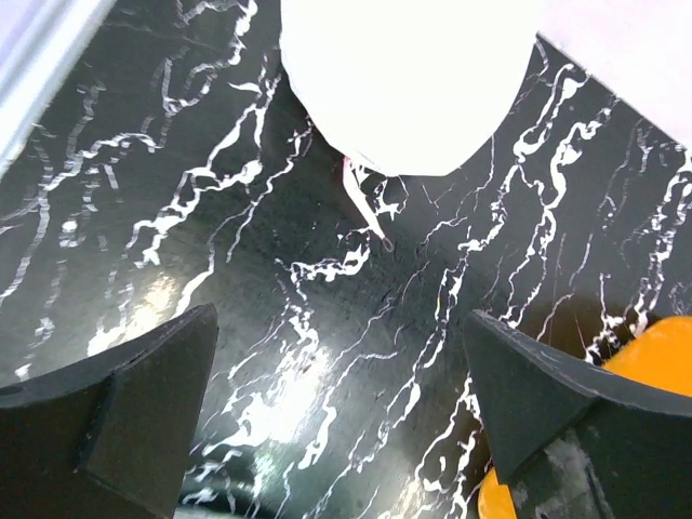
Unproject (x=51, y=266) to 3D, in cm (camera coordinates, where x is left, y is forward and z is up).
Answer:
(20.7, 29.1, -0.2)

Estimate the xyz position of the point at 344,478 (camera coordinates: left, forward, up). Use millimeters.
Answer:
(3, 339, -174)

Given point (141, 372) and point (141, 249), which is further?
point (141, 249)

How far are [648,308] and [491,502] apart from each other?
0.789ft

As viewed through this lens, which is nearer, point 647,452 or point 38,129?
point 647,452

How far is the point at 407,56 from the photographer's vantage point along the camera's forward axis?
9.30 inches

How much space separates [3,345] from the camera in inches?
11.19

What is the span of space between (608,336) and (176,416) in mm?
409

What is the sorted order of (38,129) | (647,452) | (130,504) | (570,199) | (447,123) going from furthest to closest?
1. (570,199)
2. (38,129)
3. (447,123)
4. (130,504)
5. (647,452)

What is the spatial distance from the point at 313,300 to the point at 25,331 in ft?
0.659

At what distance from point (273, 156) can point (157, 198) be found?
91mm

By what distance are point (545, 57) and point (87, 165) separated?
1.286ft

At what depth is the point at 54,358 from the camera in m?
0.290

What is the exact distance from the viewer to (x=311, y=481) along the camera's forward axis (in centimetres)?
33.3

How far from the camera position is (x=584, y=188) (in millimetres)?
389

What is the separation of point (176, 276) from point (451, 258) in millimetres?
220

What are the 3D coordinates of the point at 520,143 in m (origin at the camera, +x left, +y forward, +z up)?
(-0.154, 0.374, 0.107)

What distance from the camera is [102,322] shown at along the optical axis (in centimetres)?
29.8

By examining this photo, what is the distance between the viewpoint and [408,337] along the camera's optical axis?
35.1cm

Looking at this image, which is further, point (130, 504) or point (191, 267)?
point (191, 267)

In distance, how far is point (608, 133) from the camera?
395 millimetres

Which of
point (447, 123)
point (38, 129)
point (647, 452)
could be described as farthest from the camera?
point (38, 129)

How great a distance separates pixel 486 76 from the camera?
0.245 metres
